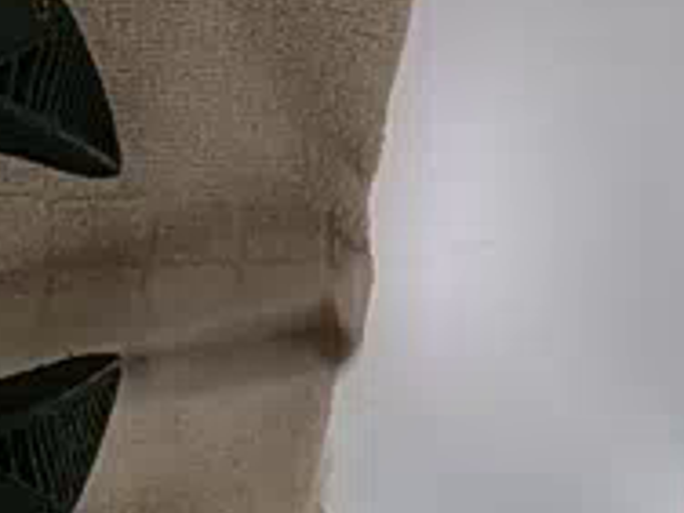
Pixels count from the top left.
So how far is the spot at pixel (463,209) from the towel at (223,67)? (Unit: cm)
~12.4 cm.
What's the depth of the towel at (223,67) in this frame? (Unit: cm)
~24.6 cm.
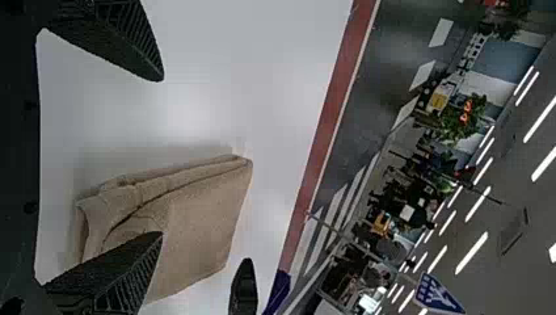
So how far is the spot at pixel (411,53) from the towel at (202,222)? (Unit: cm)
~509.6 cm.
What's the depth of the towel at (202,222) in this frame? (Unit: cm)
~33.8 cm.
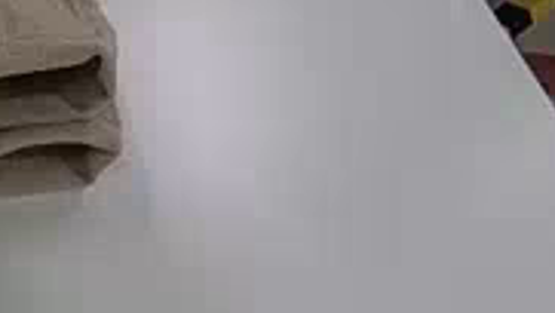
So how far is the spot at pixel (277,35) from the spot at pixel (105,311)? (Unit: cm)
~19.2 cm.
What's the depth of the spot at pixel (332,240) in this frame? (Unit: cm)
~30.4 cm.
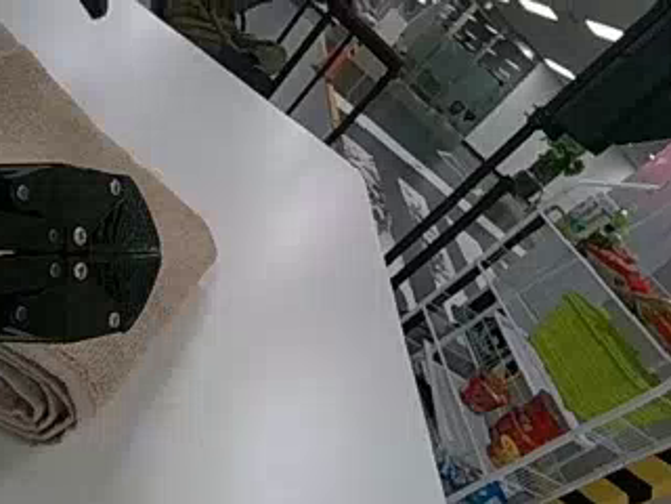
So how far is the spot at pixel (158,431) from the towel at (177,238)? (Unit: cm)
~11.8 cm.
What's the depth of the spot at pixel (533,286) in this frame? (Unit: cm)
~188.0 cm.
